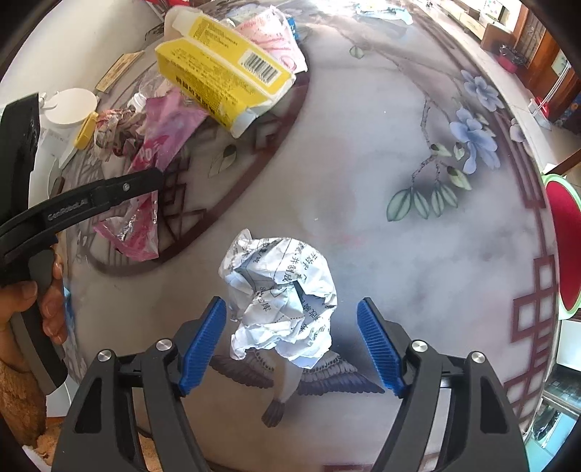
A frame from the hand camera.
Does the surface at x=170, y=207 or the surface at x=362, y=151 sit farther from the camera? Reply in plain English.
The surface at x=170, y=207 is more distant.
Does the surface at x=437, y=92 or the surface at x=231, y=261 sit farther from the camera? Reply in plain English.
The surface at x=437, y=92 is more distant.
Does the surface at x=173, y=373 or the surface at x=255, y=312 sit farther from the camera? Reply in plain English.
The surface at x=255, y=312 is more distant.
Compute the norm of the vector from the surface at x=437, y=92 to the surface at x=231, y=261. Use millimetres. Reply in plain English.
Best guess: 231 millimeters.
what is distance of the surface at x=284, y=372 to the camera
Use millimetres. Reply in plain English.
I'd estimate 137 millimeters.
